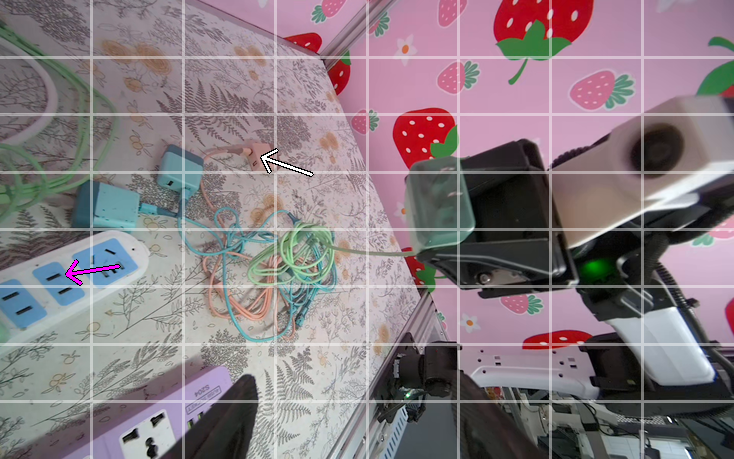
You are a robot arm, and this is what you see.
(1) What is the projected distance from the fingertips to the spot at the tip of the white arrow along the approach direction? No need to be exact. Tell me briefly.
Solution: Roughly 14 inches.
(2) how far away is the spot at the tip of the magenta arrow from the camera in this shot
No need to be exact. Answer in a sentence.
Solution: The depth is 8 inches.
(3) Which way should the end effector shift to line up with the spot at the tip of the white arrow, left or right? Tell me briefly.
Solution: Left, that's it.
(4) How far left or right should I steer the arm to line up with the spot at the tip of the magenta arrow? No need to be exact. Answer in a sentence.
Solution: It's 10 inches left.
